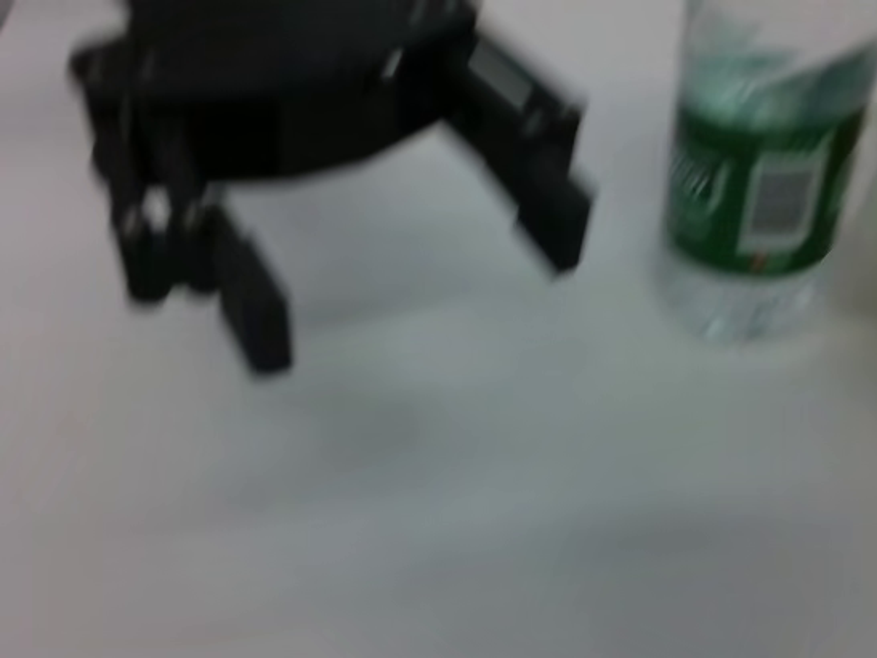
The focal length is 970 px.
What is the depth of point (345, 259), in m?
0.39
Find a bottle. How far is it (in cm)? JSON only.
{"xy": [778, 76], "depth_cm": 27.5}
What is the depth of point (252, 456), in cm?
30.9
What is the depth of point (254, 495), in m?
0.30
